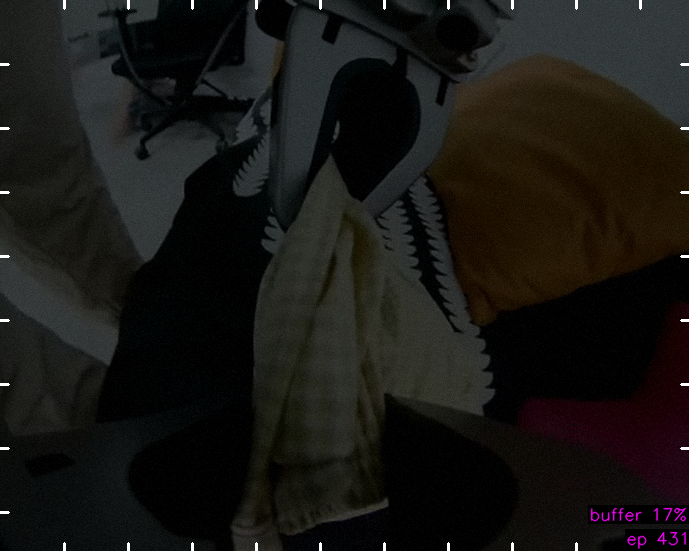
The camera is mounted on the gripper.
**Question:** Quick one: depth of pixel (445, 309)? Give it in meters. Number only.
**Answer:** 0.258

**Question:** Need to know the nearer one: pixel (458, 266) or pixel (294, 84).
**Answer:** pixel (294, 84)

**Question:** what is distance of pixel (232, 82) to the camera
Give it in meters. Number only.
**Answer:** 1.033

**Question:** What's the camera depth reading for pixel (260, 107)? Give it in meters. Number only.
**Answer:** 0.410

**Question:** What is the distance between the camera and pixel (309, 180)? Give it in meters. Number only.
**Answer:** 0.103

